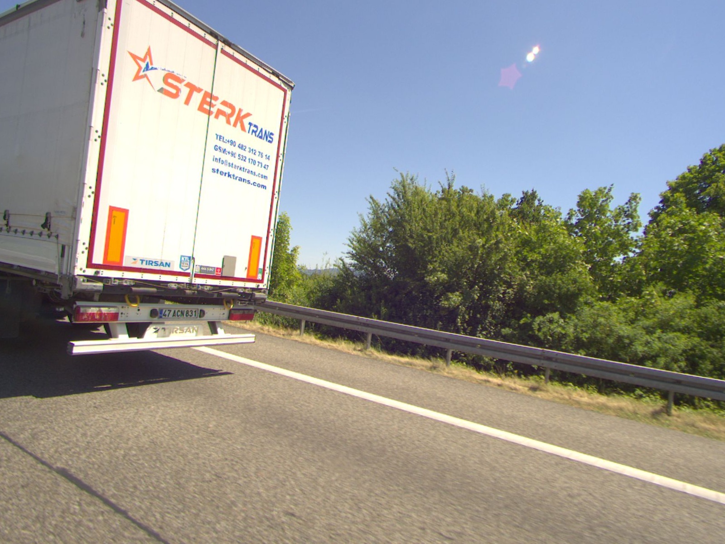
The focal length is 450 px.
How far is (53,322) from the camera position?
17.3 feet

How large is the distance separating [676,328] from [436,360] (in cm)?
575

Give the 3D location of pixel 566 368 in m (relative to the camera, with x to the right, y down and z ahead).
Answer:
(3.64, 1.65, 7.78)

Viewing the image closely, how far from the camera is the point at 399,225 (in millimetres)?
13257

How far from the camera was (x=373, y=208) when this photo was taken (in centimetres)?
1418

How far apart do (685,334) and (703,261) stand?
14.7 ft

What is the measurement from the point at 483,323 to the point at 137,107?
967cm

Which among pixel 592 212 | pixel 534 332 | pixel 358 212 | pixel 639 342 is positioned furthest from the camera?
pixel 358 212

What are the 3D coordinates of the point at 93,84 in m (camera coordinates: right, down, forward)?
(-2.49, -1.67, 4.30)

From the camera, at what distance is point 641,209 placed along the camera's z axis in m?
13.2

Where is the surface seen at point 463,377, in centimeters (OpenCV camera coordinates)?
(191, 190, 829)

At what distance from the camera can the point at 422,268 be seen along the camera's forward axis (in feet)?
44.6

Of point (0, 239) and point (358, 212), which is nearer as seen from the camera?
point (0, 239)

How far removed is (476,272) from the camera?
12576mm

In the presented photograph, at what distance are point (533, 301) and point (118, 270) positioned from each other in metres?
9.71

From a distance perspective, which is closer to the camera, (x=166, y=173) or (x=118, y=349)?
(x=166, y=173)

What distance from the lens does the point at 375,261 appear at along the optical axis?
1567 cm

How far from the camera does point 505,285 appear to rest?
1290 cm

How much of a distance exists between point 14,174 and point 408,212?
9.33 meters

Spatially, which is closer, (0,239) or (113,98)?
(113,98)

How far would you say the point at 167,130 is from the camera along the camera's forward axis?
12.5ft

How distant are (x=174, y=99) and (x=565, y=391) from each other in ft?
25.5

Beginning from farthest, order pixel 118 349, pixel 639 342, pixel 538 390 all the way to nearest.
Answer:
pixel 639 342 > pixel 538 390 > pixel 118 349
